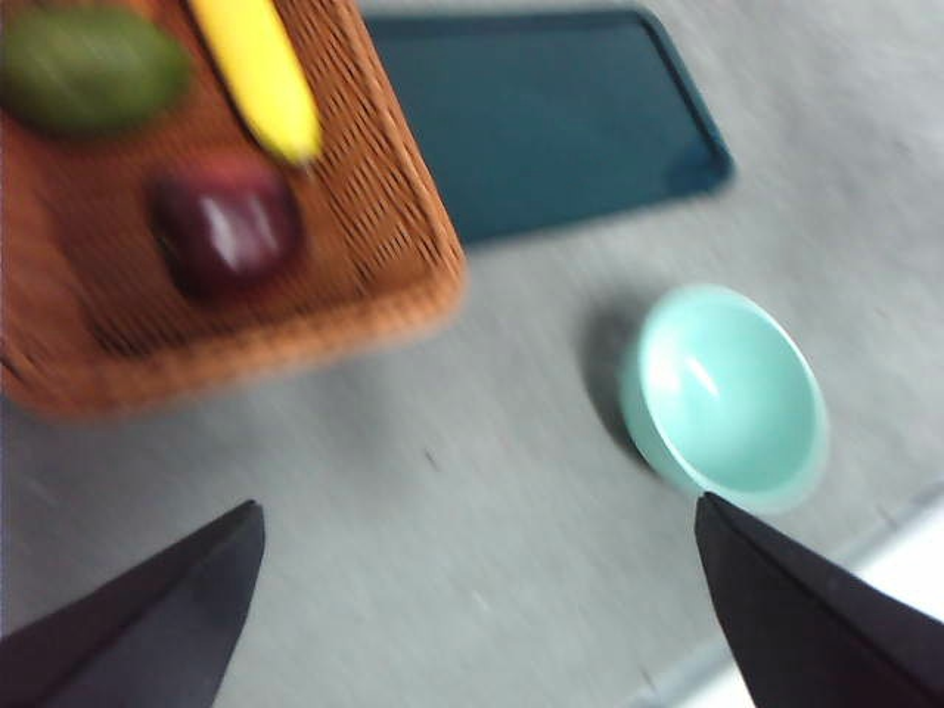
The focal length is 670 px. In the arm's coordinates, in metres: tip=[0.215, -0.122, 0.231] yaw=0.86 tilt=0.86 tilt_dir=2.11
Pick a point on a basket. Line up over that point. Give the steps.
Basket: pixel (103, 338)
Spot straight below the gripper: (324, 611)
Error right in the picture ≈ -0.112 m
Error up in the picture ≈ 0.111 m
Picture right, in the arm's axes = (cos(yaw), sin(yaw)) = (cos(0.86), sin(0.86)) = (0.652, 0.758)
Picture up, in the arm's axes = (-sin(yaw), cos(yaw)) = (-0.758, 0.652)
Move = error right × picture right + error up × picture up = -0.112 × (0.652, 0.758) + 0.111 × (-0.758, 0.652) = (-0.157, -0.013) m
New position = tip + move = (0.215, -0.122) + (-0.157, -0.013) = (0.058, -0.135) m
Length of the move = √((-0.157)² + (-0.013)²) = 0.158 m
Already lined up (within 0.02 m)? 0.158 ≥ 0.02, so no
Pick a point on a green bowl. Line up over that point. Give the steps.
Green bowl: pixel (719, 390)
Spot straight below the gripper: (324, 611)
Error right in the picture ≈ 0.232 m
Error up in the picture ≈ 0.135 m
Picture right, in the arm's axes = (cos(yaw), sin(yaw)) = (cos(0.86), sin(0.86)) = (0.652, 0.758)
Picture up, in the arm's axes = (-sin(yaw), cos(yaw)) = (-0.758, 0.652)
Move = error right × picture right + error up × picture up = 0.232 × (0.652, 0.758) + 0.135 × (-0.758, 0.652) = (0.049, 0.264) m
New position = tip + move = (0.215, -0.122) + (0.049, 0.264) = (0.264, 0.142) m
Length of the move = √(0.049² + 0.264²) = 0.269 m
Already lined up (within 0.02 m)? 0.269 ≥ 0.02, so no
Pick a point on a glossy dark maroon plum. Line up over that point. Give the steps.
Glossy dark maroon plum: pixel (224, 210)
Spot straight below the gripper: (324, 611)
Error right in the picture ≈ -0.067 m
Error up in the picture ≈ 0.152 m
Picture right, in the arm's axes = (cos(yaw), sin(yaw)) = (cos(0.86), sin(0.86)) = (0.652, 0.758)
Picture up, in the arm's axes = (-sin(yaw), cos(yaw)) = (-0.758, 0.652)
Move = error right × picture right + error up × picture up = -0.067 × (0.652, 0.758) + 0.152 × (-0.758, 0.652) = (-0.159, 0.048) m
New position = tip + move = (0.215, -0.122) + (-0.159, 0.048) = (0.056, -0.074) m
Length of the move = √((-0.159)² + 0.048²) = 0.166 m
Already lined up (within 0.02 m)? 0.166 ≥ 0.02, so no
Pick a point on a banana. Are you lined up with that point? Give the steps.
Banana: pixel (244, 30)
Spot straight below the gripper: (324, 611)
Error right in the picture ≈ -0.074 m
Error up in the picture ≈ 0.261 m
Picture right, in the arm's axes = (cos(yaw), sin(yaw)) = (cos(0.86), sin(0.86)) = (0.652, 0.758)
Picture up, in the arm's axes = (-sin(yaw), cos(yaw)) = (-0.758, 0.652)
Move = error right × picture right + error up × picture up = -0.074 × (0.652, 0.758) + 0.261 × (-0.758, 0.652) = (-0.246, 0.114) m
New position = tip + move = (0.215, -0.122) + (-0.246, 0.114) = (-0.031, -0.008) m
Length of the move = √((-0.246)² + 0.114²) = 0.271 m
Lined up (within 0.02 m)? 0.271 ≥ 0.02, so no
